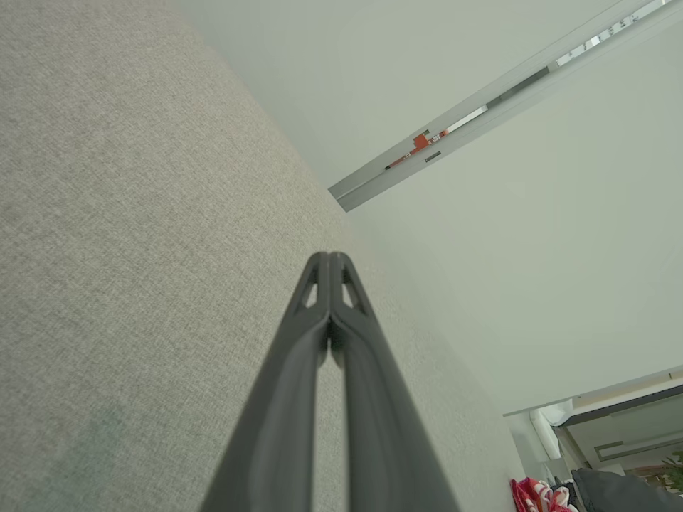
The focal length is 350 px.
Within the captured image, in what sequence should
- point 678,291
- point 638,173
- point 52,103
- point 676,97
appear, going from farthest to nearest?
point 678,291
point 638,173
point 676,97
point 52,103

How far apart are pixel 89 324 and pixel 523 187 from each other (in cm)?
81.1

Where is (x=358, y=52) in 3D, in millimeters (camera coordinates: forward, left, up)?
(632, -32, 376)

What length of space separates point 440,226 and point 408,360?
1.625ft

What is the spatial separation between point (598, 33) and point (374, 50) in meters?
0.380

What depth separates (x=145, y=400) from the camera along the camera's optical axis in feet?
0.515

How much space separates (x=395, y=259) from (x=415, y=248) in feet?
0.186

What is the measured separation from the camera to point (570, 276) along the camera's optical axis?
0.881m

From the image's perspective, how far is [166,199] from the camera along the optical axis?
0.212 meters

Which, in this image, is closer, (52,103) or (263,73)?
(52,103)

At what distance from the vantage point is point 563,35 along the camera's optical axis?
23.38 inches

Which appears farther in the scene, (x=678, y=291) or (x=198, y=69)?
(x=678, y=291)

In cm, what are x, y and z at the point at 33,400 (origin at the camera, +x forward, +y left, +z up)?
(12.4, 11.8, -5.6)

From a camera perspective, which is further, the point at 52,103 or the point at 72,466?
the point at 52,103

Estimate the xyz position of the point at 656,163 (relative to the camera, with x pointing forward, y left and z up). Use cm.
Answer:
(70.6, -62.9, 18.4)

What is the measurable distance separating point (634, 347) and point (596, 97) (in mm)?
732

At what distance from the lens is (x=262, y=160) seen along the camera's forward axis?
33.7 centimetres

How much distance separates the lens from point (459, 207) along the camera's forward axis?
80.1cm

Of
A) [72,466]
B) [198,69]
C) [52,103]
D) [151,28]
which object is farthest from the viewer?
[198,69]

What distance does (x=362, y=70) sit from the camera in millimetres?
647

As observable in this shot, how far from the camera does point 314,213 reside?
379 mm

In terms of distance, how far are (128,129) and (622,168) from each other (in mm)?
874

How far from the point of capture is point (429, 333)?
529 millimetres
